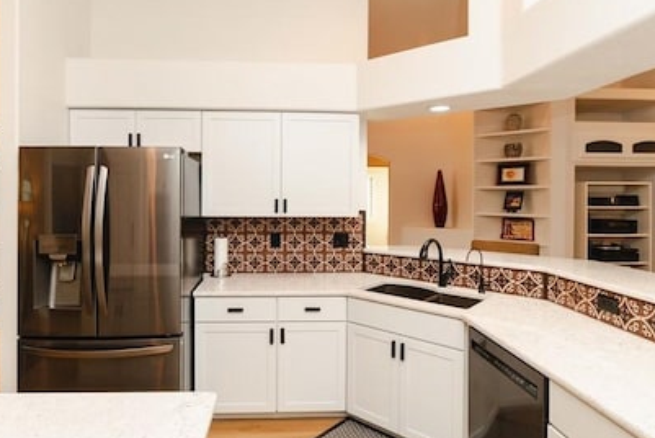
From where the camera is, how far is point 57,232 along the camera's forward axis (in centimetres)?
218

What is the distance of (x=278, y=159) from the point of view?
10.2 ft

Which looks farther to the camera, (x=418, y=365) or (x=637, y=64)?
(x=418, y=365)

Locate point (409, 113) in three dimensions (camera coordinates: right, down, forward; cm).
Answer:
(59, -79, 325)

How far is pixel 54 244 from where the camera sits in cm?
217

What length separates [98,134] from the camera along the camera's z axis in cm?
292

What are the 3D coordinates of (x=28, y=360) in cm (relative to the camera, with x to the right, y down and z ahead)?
(-165, 78, 218)

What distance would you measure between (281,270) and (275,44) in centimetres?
185

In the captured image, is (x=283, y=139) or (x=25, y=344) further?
(x=283, y=139)

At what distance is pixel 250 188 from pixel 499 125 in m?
3.38

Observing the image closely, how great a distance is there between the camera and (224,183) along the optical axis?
10.0 feet

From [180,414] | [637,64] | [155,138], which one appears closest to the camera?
[180,414]

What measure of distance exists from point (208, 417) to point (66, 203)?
1.66 m

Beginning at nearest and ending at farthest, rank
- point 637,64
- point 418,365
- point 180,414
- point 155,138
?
point 180,414 → point 637,64 → point 418,365 → point 155,138

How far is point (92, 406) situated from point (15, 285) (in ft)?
4.97

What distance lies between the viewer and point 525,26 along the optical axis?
232 cm

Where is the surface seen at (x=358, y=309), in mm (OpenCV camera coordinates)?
(188, 596, 2803)

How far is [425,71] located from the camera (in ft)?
9.25

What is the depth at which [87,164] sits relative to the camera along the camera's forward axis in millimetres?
2202

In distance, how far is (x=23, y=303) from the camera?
7.05ft

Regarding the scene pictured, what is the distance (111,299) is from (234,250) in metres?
1.27

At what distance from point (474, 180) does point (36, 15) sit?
454 cm

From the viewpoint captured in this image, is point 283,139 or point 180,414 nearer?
point 180,414
